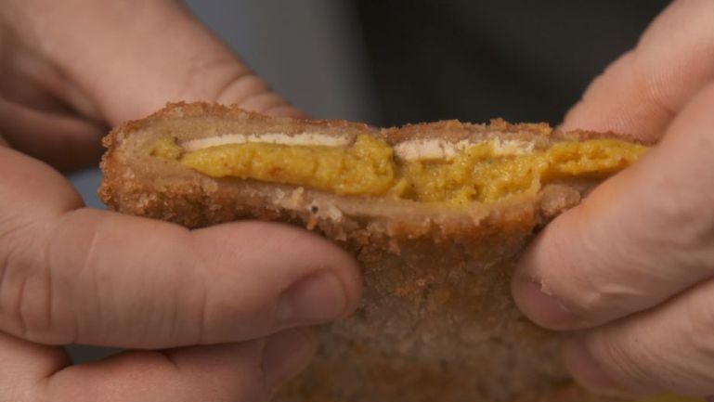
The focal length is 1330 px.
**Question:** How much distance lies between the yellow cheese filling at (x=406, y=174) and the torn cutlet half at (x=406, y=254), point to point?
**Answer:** Measured point to point, the yellow cheese filling at (x=406, y=174) and the torn cutlet half at (x=406, y=254) are 1.3 cm apart.

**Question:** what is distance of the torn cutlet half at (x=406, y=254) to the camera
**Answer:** The distance between the lens and the torn cutlet half at (x=406, y=254) is 20.2 cm.

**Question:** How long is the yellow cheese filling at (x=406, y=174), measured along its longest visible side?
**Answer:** The true length of the yellow cheese filling at (x=406, y=174), not its pixel size, is 7.3 cm.

